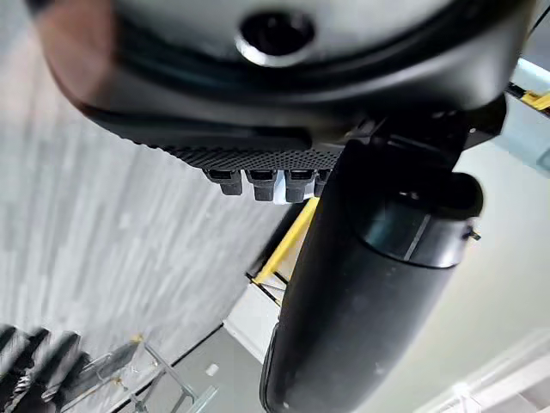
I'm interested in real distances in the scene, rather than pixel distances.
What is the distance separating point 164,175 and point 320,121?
42.82 inches

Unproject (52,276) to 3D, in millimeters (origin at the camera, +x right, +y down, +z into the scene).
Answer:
(-821, 205, 909)

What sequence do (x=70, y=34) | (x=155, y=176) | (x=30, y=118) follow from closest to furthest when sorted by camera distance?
1. (x=70, y=34)
2. (x=30, y=118)
3. (x=155, y=176)

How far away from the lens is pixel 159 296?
5.337 ft

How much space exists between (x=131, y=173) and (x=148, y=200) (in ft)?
0.556

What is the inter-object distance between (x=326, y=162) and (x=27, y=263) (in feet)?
3.601

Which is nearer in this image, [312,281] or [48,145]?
[312,281]

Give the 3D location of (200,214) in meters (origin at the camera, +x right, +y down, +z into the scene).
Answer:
(-0.465, -0.018, 1.404)

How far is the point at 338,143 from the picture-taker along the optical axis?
64 millimetres

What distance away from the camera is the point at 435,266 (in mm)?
54

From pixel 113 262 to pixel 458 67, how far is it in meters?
1.324

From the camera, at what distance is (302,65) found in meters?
0.045

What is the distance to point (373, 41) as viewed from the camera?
0.042 meters

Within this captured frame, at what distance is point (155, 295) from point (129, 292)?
258 millimetres

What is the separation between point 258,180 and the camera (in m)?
0.146

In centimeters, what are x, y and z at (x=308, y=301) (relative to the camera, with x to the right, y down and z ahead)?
(0.5, 2.0, 6.3)

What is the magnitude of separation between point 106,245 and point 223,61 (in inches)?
47.14

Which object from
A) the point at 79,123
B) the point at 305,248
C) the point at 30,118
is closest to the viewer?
the point at 305,248

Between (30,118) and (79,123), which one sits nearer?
(30,118)

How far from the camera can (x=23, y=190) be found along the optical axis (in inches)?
25.98

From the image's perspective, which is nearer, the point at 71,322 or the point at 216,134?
the point at 216,134

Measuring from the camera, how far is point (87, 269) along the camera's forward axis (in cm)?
101.4

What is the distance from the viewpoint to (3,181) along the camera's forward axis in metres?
0.606
